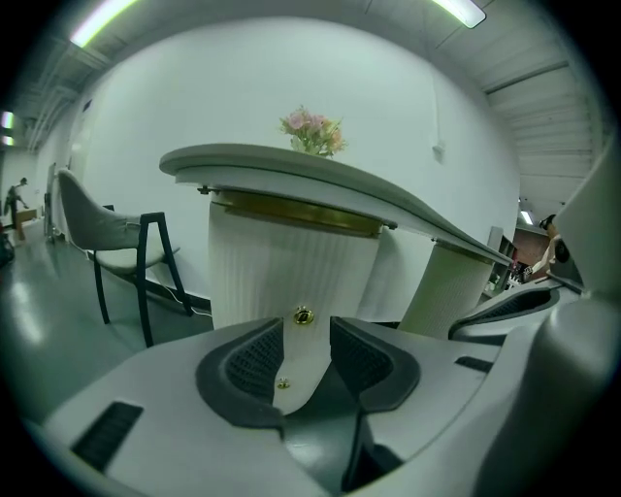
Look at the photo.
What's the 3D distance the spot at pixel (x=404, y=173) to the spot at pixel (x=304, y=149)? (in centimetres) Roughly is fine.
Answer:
63 centimeters
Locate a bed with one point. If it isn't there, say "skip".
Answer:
skip
